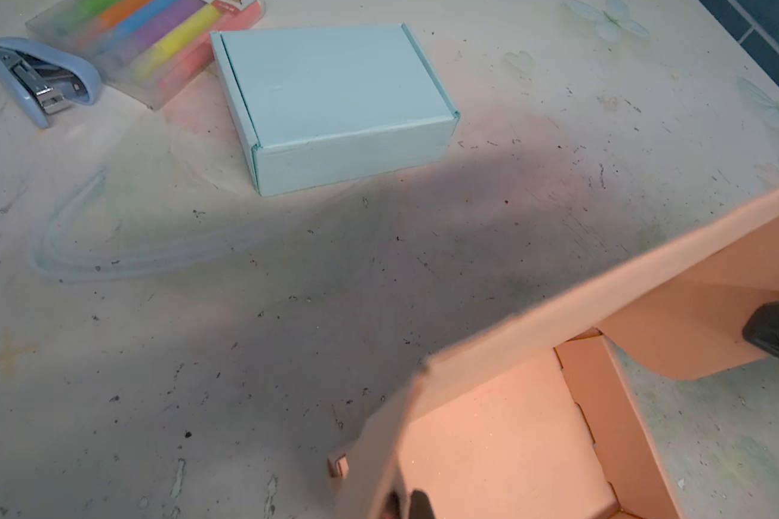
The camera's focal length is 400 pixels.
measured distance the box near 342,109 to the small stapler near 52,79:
18.9 cm
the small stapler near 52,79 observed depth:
26.4 cm
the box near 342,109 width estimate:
11.2 cm
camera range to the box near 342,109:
27.7 cm
